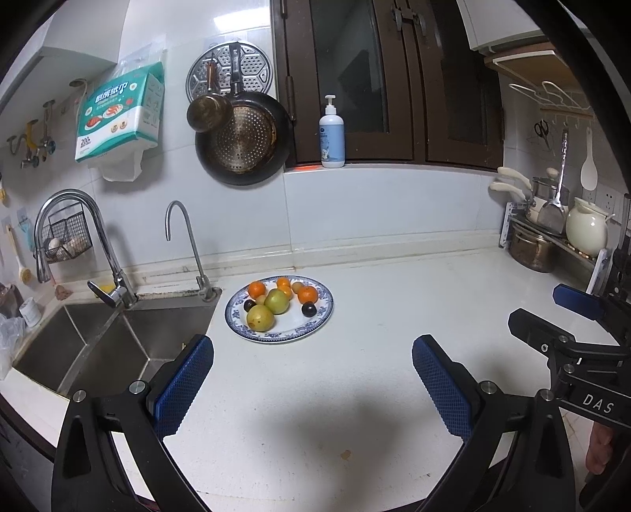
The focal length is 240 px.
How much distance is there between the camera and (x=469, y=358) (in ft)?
1.039

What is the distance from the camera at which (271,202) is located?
567mm

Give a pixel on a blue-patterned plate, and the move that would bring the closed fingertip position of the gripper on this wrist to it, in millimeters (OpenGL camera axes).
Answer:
(322, 317), offset (17, -56, -303)

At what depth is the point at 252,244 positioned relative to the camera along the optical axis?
2.011 feet

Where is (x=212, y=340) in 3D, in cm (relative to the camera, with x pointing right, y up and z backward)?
(-18.6, -13.5, -41.0)

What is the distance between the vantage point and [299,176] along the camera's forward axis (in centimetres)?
54.3

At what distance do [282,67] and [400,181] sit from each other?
43.2 cm

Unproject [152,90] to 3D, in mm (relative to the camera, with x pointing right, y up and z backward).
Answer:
(-364, 402, -344)

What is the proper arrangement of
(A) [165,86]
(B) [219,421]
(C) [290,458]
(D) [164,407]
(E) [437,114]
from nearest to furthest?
(D) [164,407]
(C) [290,458]
(B) [219,421]
(A) [165,86]
(E) [437,114]

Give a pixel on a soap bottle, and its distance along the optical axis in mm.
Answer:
(332, 136), 509 mm

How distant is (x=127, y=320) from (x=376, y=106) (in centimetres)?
91.0

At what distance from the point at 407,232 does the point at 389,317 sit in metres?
0.302

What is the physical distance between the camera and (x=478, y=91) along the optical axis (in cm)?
49.4

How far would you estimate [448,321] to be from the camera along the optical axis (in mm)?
402

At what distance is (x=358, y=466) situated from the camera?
20.3cm

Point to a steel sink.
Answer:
[103, 347]

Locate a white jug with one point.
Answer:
(586, 230)

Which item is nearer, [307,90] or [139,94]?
[139,94]

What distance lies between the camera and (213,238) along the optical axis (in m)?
0.595

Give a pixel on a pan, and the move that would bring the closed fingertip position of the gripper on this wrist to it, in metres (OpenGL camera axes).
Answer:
(243,144), offset (-0.149, 0.299, -0.325)

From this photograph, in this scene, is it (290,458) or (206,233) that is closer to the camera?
(290,458)

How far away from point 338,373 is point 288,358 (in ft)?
0.272
